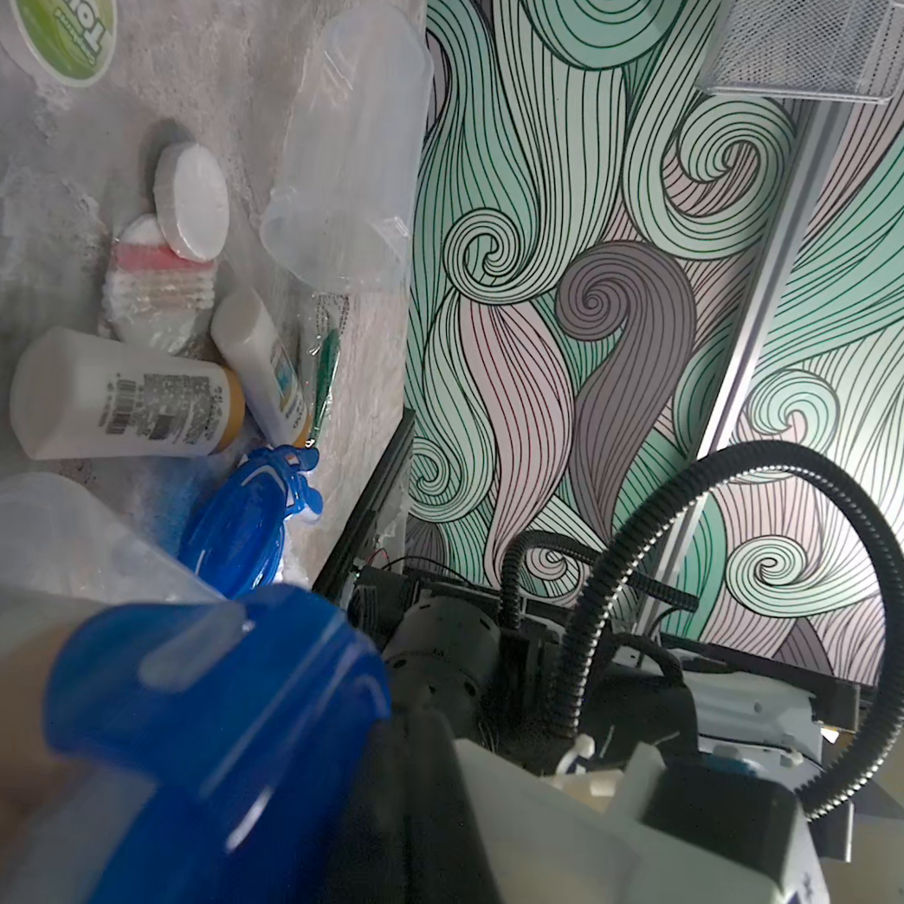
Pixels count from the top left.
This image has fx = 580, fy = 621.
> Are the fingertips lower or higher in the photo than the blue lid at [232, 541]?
The fingertips are lower in the photo.
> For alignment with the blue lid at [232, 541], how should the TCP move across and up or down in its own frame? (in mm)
The sideways and vertical offset from the gripper's axis to the blue lid at [232, 541] is 85 mm to the left and 109 mm down.
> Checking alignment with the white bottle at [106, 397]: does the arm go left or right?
The answer is left.
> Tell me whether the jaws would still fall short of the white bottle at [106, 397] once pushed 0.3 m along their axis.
No
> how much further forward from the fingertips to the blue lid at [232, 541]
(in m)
Around 0.178 m forward.
